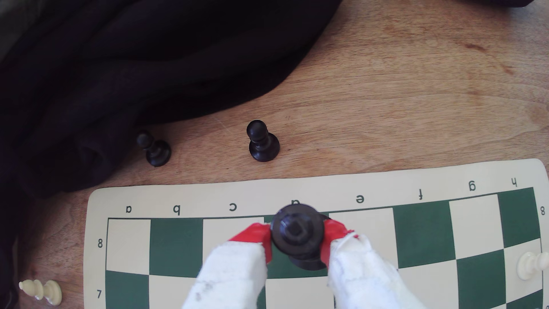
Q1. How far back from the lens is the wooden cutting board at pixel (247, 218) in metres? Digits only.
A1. Not in the image.

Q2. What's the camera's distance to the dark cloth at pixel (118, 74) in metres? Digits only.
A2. 0.182

